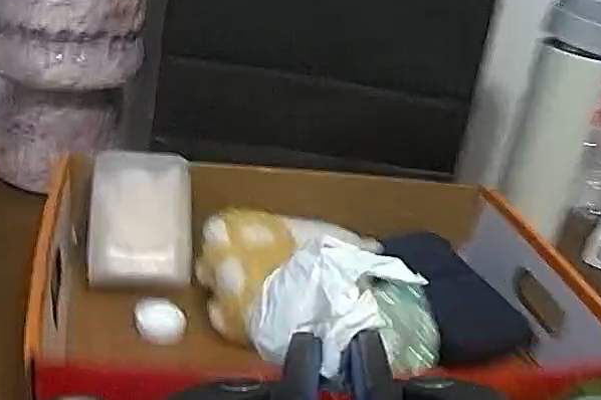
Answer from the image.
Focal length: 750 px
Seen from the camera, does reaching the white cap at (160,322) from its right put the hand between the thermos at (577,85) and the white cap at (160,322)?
Yes

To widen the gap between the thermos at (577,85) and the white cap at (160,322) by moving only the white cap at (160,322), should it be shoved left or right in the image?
Left

